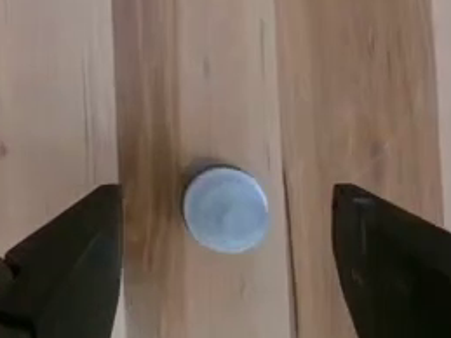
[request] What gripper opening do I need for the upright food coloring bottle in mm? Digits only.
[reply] 23
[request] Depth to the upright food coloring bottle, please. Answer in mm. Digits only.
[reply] 147
